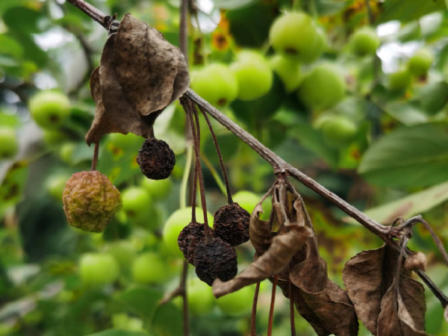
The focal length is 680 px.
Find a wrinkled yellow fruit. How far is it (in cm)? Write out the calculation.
Pixel: (90, 201)
Opposite edges: (84, 172), (97, 231)
Span in the image = sqrt((97 - 84)**2 + (231 - 172)**2) = 60 px
Actual span ~ 1.6 cm
Depth = focal length * actual span / span in the image = 680 * 1.6 / 60 = 18.1 cm
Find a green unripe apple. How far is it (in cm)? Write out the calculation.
Pixel: (293, 35)
Opposite edges: (269, 33), (317, 36)
Span in the image = sqrt((317 - 269)**2 + (36 - 33)**2) = 48 px
Actual span ~ 2.0 cm
Depth = focal length * actual span / span in the image = 680 * 2.0 / 48 = 28.3 cm
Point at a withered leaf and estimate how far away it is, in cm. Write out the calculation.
Pixel: (113, 102)
Opposite edges: (108, 38), (120, 132)
Span in the image = sqrt((120 - 108)**2 + (132 - 38)**2) = 95 px
Actual span ~ 2.3 cm
Depth = focal length * actual span / span in the image = 680 * 2.3 / 95 = 16.5 cm
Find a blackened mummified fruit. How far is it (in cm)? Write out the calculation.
Pixel: (215, 260)
Opposite edges: (200, 241), (230, 279)
Span in the image = sqrt((230 - 200)**2 + (279 - 241)**2) = 48 px
Actual span ~ 1.1 cm
Depth = focal length * actual span / span in the image = 680 * 1.1 / 48 = 15.6 cm
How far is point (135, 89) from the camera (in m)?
0.16
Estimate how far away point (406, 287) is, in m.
0.17
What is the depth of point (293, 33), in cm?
27.7
